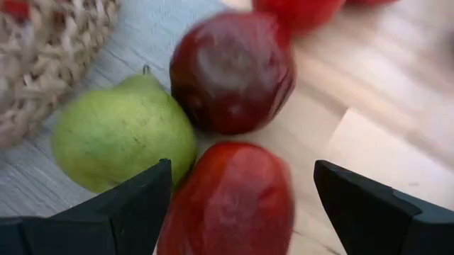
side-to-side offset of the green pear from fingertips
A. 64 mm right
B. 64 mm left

B

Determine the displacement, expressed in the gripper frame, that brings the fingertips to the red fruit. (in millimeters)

9 mm left, 15 mm down, 7 mm back

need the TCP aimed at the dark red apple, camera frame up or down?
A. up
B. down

A

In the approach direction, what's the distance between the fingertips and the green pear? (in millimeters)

14 mm

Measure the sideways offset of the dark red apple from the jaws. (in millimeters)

6 mm left

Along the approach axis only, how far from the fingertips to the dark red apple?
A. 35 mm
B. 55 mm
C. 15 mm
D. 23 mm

A

